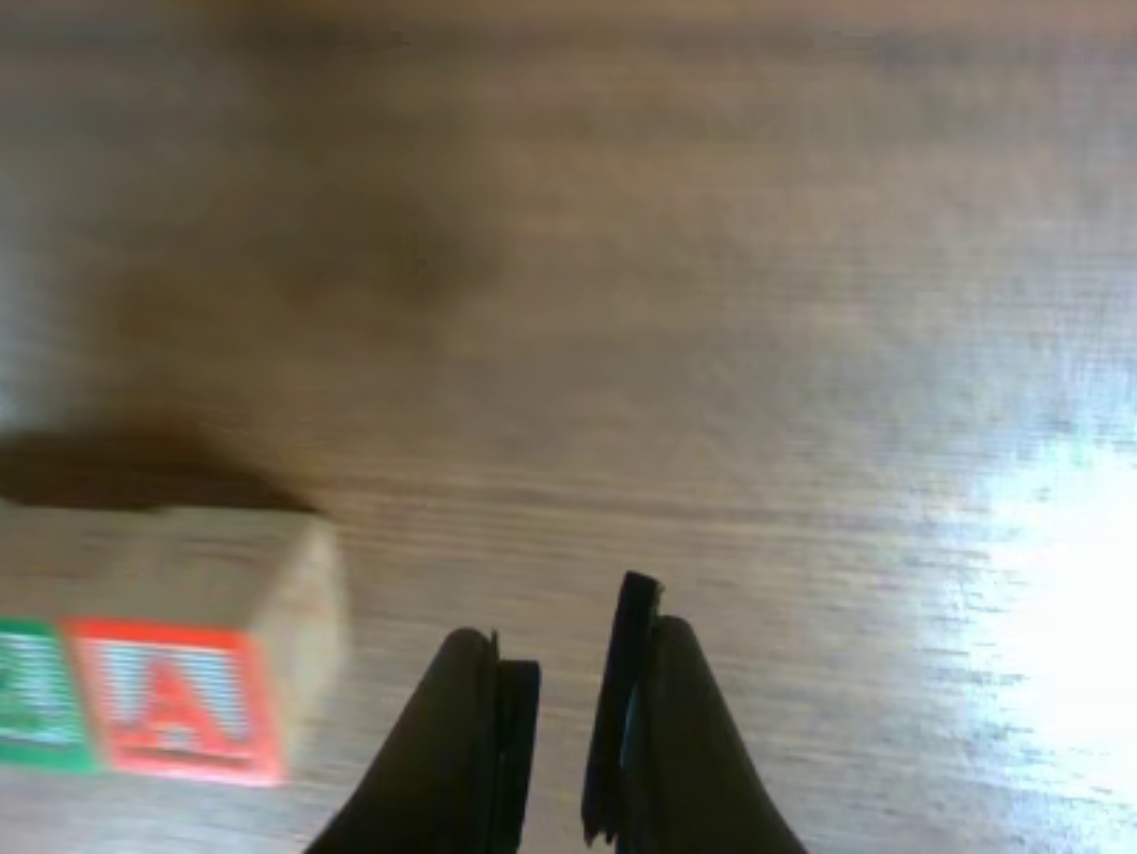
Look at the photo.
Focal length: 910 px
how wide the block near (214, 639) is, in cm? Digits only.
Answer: 4.4
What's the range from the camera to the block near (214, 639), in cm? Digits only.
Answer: 13.1
